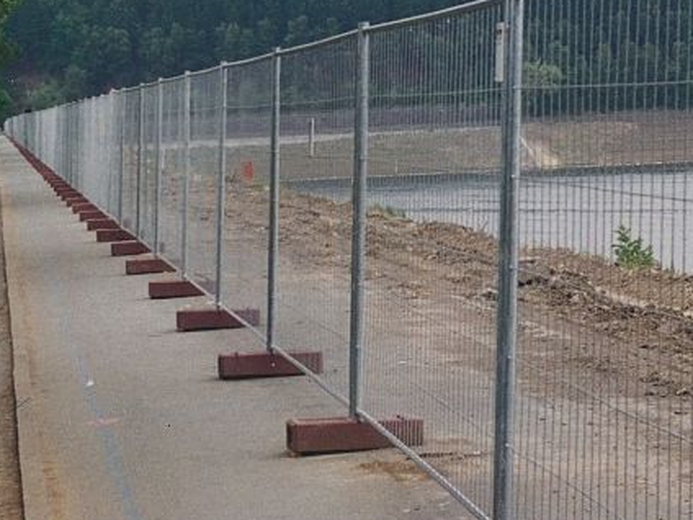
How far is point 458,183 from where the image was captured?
6783 mm

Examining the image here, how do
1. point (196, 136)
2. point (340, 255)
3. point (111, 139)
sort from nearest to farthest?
1. point (340, 255)
2. point (196, 136)
3. point (111, 139)

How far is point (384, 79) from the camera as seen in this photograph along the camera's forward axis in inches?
324

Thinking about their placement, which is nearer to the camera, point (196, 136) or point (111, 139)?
point (196, 136)

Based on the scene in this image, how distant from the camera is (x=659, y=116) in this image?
4624 mm

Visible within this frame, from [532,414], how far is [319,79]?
445cm

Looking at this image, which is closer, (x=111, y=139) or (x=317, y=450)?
(x=317, y=450)

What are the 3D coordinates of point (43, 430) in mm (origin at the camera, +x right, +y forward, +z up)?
(-1814, 9949, -1021)

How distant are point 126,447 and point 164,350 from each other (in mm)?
3810

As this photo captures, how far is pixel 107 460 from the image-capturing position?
903 cm

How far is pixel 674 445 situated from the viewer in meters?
4.76

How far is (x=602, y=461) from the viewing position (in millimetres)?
5338

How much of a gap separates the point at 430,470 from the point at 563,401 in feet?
5.78

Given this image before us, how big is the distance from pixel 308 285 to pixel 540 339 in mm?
4840

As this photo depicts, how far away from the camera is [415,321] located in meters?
7.66

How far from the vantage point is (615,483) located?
5335 millimetres

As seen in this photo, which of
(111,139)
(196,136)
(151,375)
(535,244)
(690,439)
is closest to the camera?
(690,439)

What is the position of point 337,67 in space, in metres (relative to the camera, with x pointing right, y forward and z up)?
(-0.05, 9.49, 1.10)

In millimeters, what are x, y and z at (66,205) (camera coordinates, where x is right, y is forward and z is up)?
(-6285, 37121, 1230)

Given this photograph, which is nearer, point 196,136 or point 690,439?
point 690,439

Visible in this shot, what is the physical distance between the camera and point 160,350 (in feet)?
43.1

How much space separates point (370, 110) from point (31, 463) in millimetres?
2629

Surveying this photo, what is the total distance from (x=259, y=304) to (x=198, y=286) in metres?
3.86
